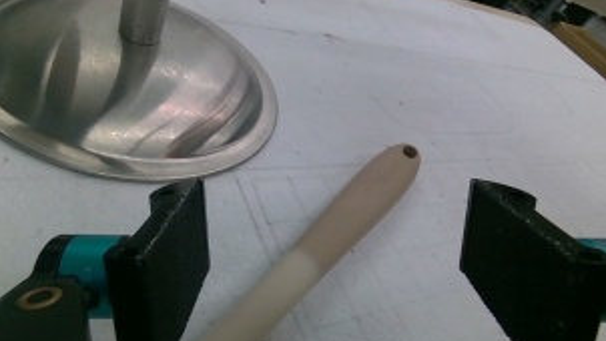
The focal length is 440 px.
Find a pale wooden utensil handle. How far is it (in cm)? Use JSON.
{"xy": [378, 185], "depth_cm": 20.0}
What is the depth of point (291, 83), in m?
0.258
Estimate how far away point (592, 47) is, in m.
2.004
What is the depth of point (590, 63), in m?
1.943
